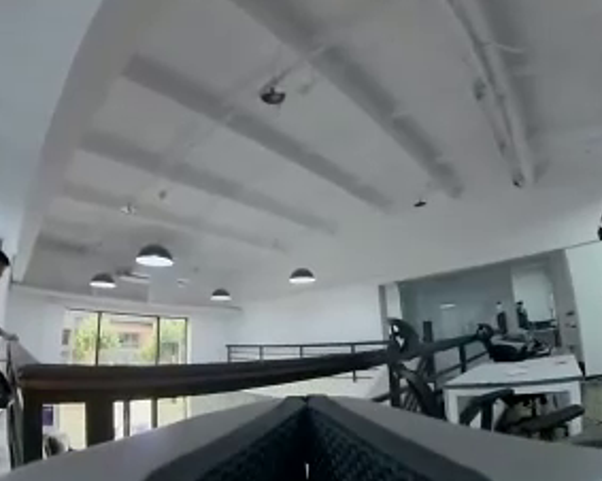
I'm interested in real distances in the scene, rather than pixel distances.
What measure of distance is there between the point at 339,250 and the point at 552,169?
4306 millimetres

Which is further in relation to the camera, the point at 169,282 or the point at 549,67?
the point at 169,282

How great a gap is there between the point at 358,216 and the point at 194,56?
15.266 feet

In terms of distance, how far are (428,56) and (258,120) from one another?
2054 mm

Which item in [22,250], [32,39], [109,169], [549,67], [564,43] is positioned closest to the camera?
[32,39]

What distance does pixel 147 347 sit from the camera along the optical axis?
22.162 ft

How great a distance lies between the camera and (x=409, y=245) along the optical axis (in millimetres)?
5943

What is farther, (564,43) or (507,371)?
(564,43)

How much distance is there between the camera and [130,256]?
679.6 cm

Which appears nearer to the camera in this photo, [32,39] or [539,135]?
[32,39]

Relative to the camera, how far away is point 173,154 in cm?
427.7

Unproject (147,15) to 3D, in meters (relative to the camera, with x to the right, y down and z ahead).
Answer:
(-0.545, -0.800, 0.949)

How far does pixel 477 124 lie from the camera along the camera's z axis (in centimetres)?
376.5

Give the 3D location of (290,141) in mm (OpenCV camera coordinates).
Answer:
(-145, -1338, 4226)

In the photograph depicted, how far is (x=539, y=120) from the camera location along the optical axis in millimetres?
3366

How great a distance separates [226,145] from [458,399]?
3864mm

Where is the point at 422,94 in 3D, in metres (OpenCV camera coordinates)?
(1.366, -1.655, 3.326)

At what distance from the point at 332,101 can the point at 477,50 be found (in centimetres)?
162.9

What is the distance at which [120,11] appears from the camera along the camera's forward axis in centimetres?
90.8

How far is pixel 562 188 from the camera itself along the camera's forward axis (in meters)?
4.421

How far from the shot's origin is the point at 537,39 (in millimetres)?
2271

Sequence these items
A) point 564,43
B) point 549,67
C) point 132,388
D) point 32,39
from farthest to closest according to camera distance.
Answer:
point 549,67, point 564,43, point 32,39, point 132,388

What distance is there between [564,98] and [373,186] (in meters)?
3.239
